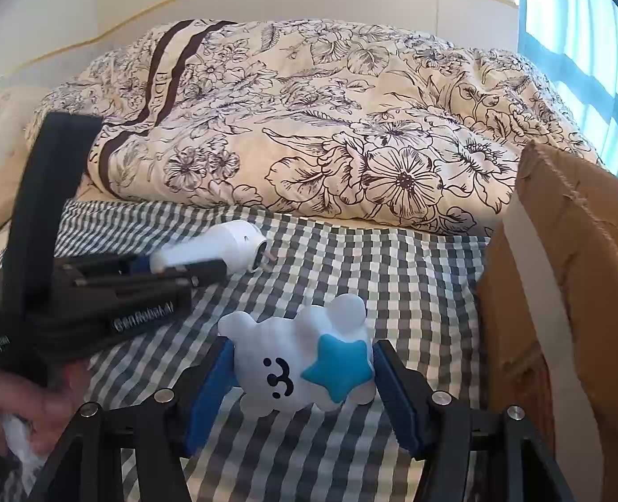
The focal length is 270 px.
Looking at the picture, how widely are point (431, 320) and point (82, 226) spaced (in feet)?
1.680

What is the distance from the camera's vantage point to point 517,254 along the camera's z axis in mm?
138

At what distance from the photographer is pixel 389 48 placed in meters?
0.419

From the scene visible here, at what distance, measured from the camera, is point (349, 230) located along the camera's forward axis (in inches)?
11.71

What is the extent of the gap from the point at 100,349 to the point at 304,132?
0.991 ft

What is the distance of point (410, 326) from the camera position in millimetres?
205

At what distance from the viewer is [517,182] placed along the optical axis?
5.77 inches

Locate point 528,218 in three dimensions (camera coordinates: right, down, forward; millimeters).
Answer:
(133, -23, 126)

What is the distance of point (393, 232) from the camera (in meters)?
0.280

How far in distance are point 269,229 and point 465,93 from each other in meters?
0.379

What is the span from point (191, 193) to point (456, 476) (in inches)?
14.36

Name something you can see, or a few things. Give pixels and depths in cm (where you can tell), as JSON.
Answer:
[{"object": "checked sheet", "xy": [392, 276], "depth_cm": 24.8}, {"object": "cardboard box", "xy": [569, 307]}, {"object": "white bottle", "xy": [219, 249], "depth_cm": 20.0}]

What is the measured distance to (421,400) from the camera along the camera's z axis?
70 mm

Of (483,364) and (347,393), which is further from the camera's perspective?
(483,364)

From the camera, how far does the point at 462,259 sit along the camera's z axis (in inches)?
9.96

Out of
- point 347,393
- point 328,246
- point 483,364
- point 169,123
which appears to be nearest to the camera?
point 347,393

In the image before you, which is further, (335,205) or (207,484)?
(335,205)

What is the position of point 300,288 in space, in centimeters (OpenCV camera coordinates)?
(-0.8, 3.3, 24.5)
